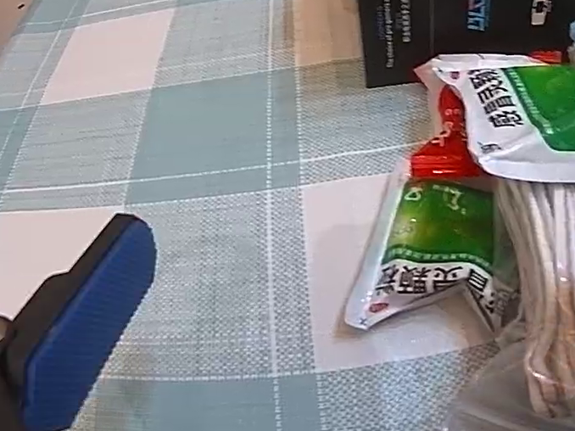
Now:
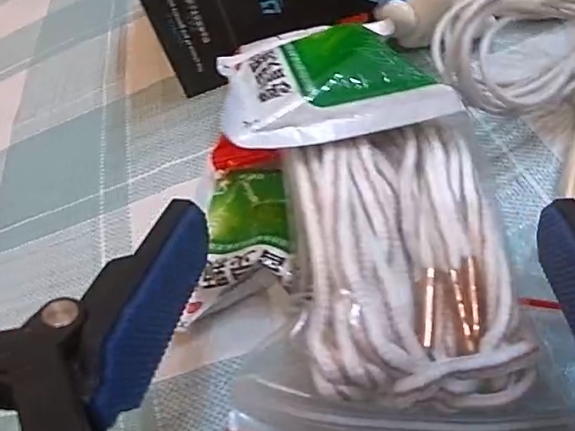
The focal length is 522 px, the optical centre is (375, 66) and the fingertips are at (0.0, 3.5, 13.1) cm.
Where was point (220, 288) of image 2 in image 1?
[414, 294]
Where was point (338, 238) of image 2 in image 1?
[565, 275]
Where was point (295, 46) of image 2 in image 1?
[518, 75]
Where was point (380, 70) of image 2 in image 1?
out of view
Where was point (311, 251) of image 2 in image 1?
[544, 283]
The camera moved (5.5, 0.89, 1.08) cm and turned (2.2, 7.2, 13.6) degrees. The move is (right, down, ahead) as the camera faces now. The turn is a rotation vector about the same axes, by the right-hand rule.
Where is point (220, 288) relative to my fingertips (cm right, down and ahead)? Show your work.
Match in image 1: (414, 294)
Lens distortion: too large to triangulate
Depth ≈ 13.7 cm
Right of the camera ≈ -4.5 cm
Down from the camera ≈ 6.4 cm
From the fingertips = (right, down, depth) - fingertips = (-4.5, 6.4, 13.7) - (0.0, 3.5, 13.1) = (-4.5, 2.9, 0.6) cm
Would closing now pinch that exact spot? no
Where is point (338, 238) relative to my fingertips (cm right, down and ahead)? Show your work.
Match in image 1: (565, 275)
Lens distortion: too large to triangulate
Depth ≈ 11.7 cm
Right of the camera ≈ -0.9 cm
Down from the camera ≈ 4.0 cm
From the fingertips = (right, down, depth) - fingertips = (-0.9, 4.0, 11.7) - (0.0, 3.5, 13.1) = (-0.9, 0.5, -1.4) cm
Would closing now pinch that exact spot? yes
